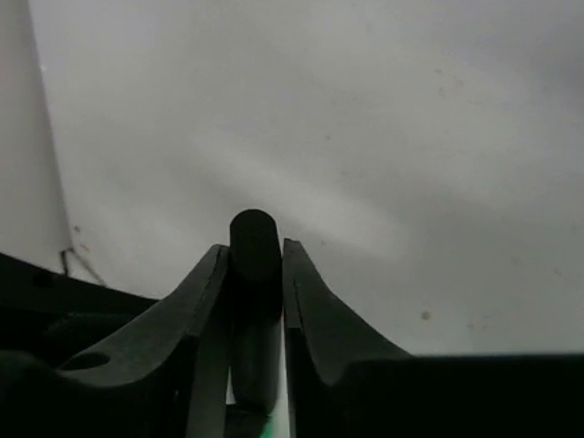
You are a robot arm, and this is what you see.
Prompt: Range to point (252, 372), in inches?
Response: 6.1 in

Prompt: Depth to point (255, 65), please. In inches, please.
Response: 11.9 in

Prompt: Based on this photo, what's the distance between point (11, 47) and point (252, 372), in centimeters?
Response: 60.1 cm

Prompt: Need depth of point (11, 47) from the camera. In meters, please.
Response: 0.607 m

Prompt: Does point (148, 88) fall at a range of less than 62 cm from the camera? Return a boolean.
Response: true

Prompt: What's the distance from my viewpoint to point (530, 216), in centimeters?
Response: 20.6 cm

